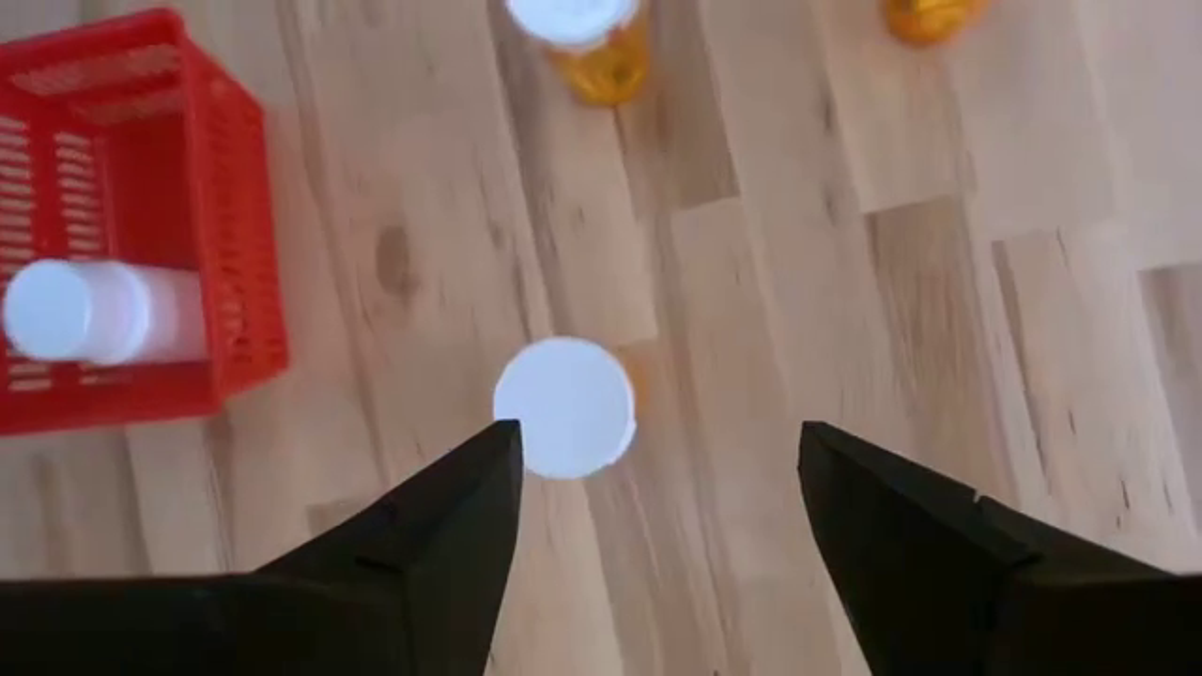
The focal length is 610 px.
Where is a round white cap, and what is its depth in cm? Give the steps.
Location: (68, 312)
Opposite edges: (67, 358), (70, 263)
Size in pixels = √((70 − 67)² + (358 − 263)²) = 95 px
Actual size ≈ 3.4 cm
Distance from the camera = focal length × actual size / size in pixels = 610 × 3.4 / 95 = 21.8 cm
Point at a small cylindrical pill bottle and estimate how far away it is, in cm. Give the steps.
Location: (109, 312)
Opposite edges: (103, 365), (106, 262)
Size in pixels = √((106 − 103)² + (365 − 262)²) = 103 px
Actual size ≈ 3.8 cm
Distance from the camera = focal length × actual size / size in pixels = 610 × 3.8 / 103 = 22.5 cm
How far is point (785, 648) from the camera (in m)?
0.24
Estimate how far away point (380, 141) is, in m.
0.27
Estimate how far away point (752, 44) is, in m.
0.24
